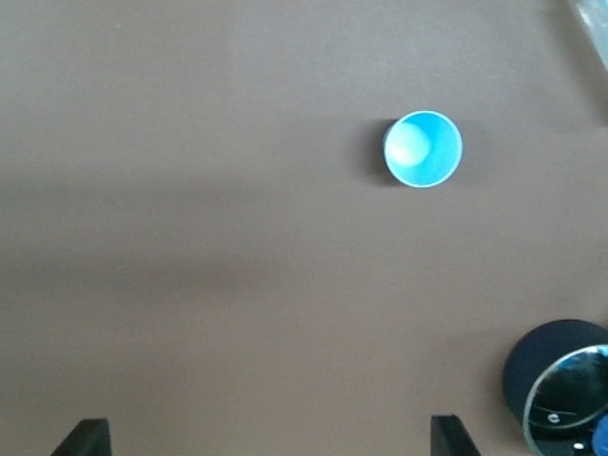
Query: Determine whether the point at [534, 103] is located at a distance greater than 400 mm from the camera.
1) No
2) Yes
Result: 2
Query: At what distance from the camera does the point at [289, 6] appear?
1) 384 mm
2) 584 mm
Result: 2
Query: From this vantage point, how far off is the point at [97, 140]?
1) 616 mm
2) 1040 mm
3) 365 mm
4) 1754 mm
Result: 1
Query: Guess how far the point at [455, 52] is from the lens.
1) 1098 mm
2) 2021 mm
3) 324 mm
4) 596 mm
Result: 4
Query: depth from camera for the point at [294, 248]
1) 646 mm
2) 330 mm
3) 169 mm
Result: 1
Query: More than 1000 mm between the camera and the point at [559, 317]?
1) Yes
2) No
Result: 2
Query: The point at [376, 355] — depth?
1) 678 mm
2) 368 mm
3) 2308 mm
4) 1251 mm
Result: 1
